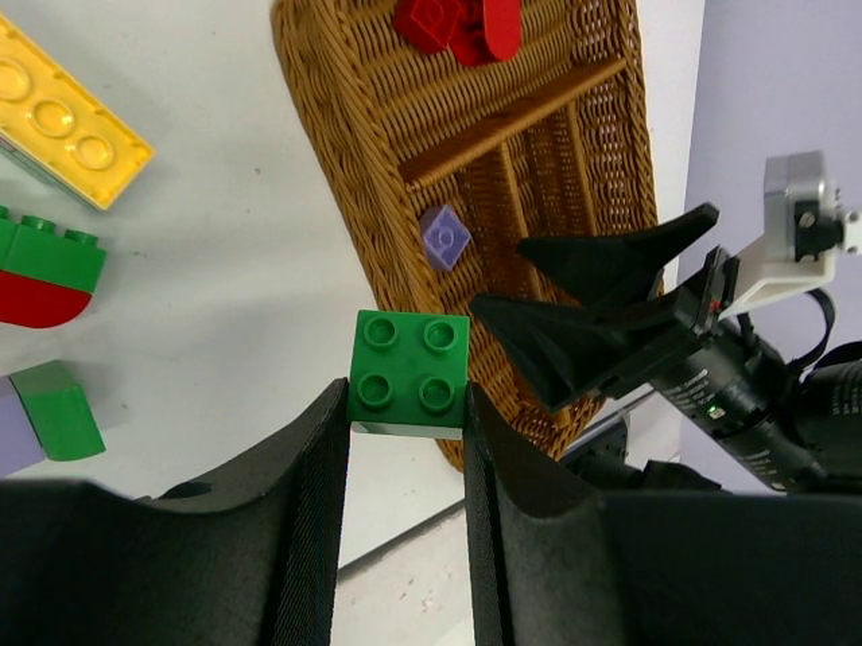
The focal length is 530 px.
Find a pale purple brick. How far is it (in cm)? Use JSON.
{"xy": [445, 234], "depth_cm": 36.3}
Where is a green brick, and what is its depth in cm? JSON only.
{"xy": [51, 396], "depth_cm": 20.6}
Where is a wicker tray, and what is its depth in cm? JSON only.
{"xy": [531, 141], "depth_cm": 42.7}
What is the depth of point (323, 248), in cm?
32.9
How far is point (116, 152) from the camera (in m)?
0.20
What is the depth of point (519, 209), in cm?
36.1
